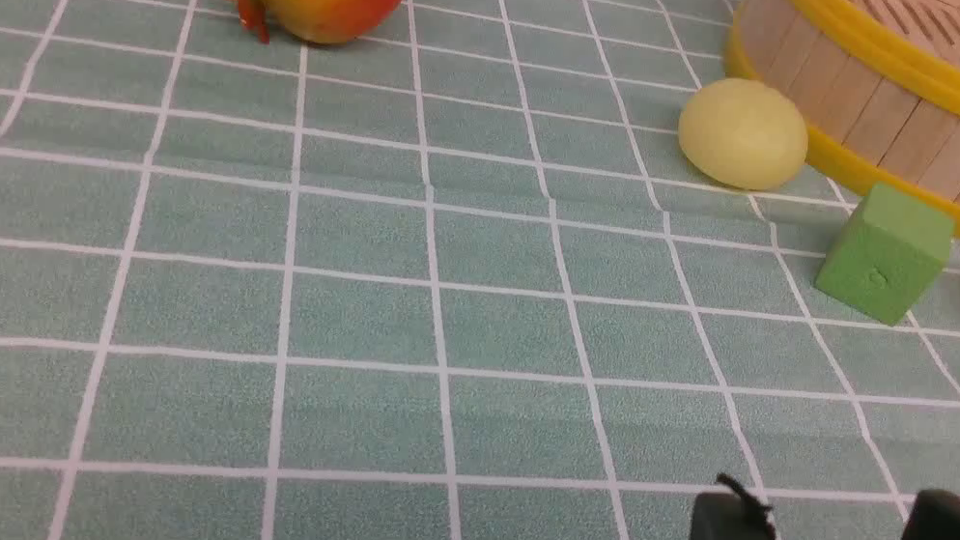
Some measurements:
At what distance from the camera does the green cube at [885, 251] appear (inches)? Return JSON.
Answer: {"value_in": 12.6}
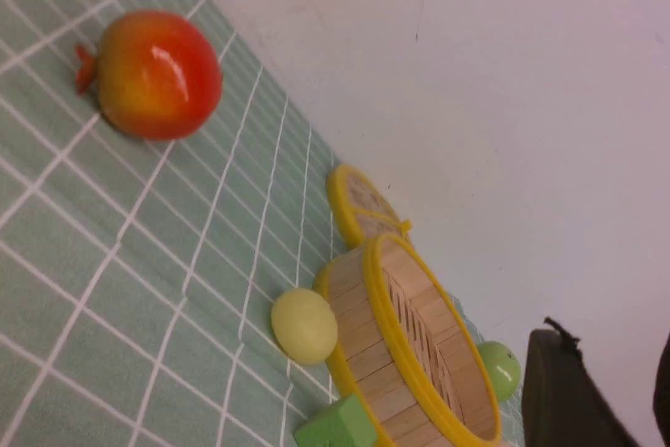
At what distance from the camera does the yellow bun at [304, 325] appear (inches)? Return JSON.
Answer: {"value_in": 15.1}
